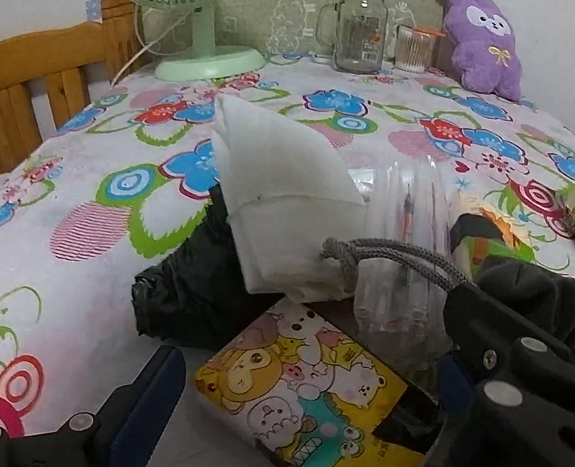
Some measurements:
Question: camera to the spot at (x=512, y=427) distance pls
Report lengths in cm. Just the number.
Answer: 3.9

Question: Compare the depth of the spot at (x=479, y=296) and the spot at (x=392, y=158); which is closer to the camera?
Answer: spot at (x=479, y=296)

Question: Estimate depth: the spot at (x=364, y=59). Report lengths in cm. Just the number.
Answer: 46.8

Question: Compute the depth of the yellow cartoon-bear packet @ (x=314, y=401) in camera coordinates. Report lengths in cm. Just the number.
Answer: 9.5

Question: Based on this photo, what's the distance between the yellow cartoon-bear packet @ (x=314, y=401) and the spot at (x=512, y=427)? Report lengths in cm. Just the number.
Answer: 6.5

